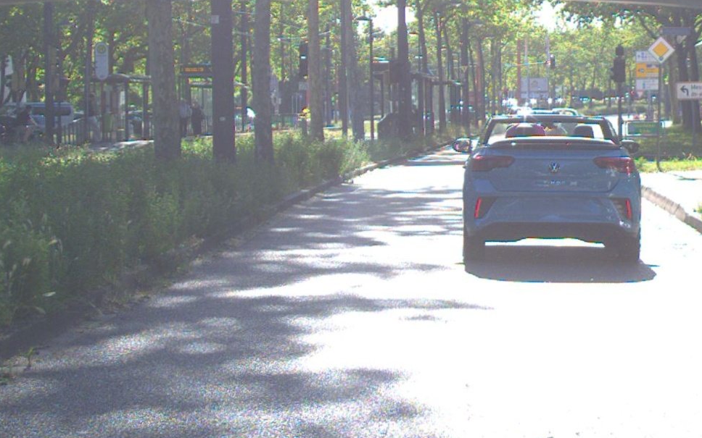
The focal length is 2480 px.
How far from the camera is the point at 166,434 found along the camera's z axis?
38.7 feet

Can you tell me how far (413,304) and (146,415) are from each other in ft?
22.9

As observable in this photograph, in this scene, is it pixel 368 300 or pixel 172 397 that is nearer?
pixel 172 397

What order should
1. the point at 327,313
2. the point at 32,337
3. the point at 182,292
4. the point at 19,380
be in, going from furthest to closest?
the point at 182,292, the point at 327,313, the point at 32,337, the point at 19,380

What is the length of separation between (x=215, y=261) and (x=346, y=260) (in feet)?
4.47

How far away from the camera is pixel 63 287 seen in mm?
16318

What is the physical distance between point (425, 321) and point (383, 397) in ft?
15.1

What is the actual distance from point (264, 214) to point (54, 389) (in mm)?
15928

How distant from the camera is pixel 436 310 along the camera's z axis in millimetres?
18805

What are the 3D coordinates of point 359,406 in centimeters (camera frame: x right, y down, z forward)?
(4, 96, 1285)

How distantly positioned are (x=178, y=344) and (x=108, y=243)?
2437 millimetres

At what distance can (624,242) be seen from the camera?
24.1 m

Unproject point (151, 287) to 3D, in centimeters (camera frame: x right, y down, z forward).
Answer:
(-159, 54, 1999)

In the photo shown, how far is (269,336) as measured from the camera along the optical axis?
654 inches

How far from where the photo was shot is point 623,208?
23.5 metres

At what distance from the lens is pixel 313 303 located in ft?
63.5

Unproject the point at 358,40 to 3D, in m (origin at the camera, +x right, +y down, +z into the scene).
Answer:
(0.21, -4.85, 67.87)

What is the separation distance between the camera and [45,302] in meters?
15.9

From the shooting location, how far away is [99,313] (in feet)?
56.6

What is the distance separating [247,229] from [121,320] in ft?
30.8

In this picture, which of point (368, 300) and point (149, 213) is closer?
point (368, 300)

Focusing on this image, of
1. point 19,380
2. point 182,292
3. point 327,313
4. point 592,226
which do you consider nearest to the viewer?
point 19,380

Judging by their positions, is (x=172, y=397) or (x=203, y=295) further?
(x=203, y=295)
